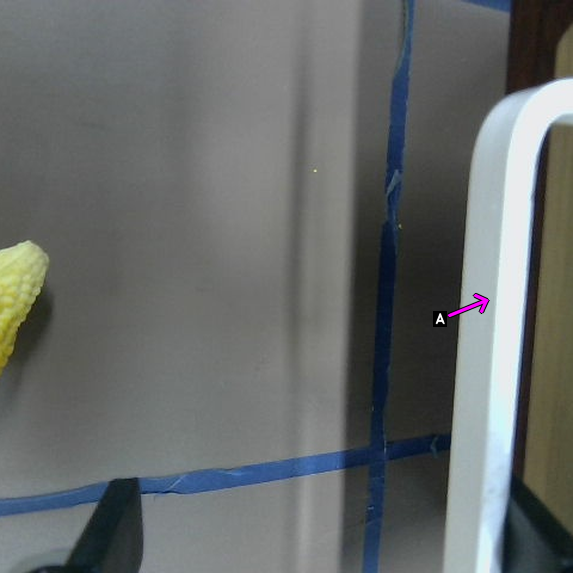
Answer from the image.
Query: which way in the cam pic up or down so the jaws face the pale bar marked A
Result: up
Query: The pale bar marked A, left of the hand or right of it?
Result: right
